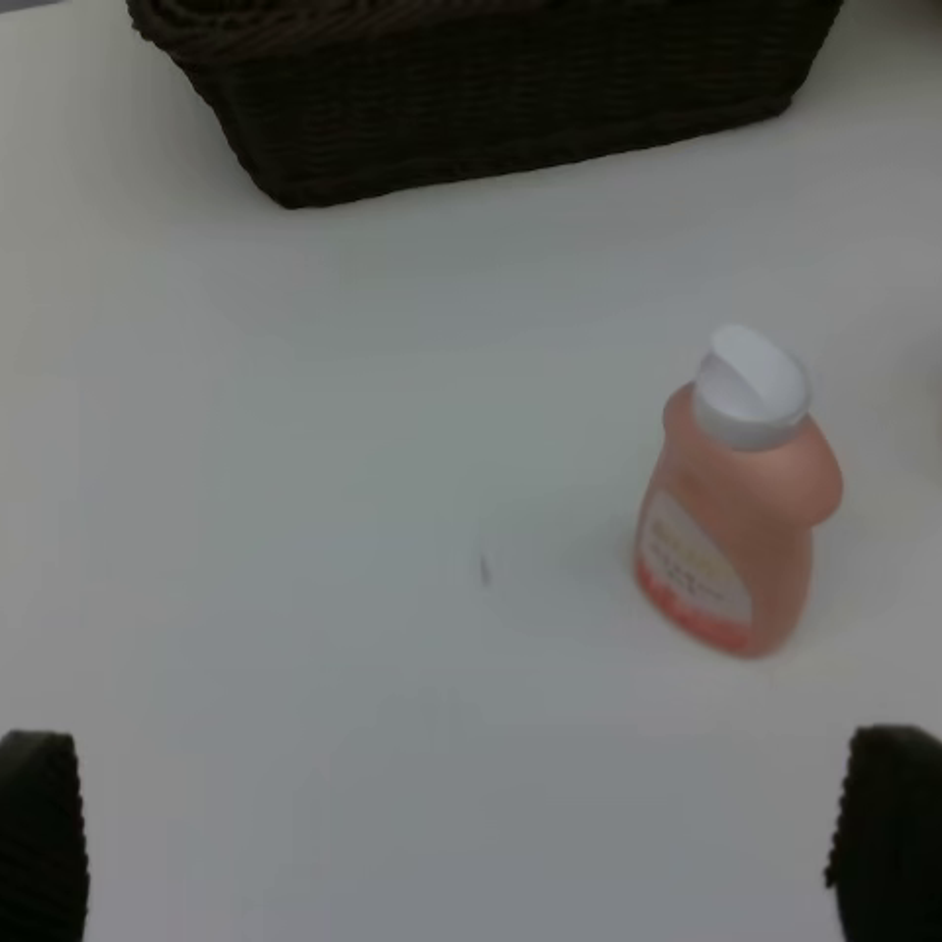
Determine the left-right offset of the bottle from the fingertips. Right by 77 mm
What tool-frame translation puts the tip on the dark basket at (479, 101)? Right by 18 mm; up by 29 mm; forward by 378 mm
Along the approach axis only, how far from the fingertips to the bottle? About 184 mm
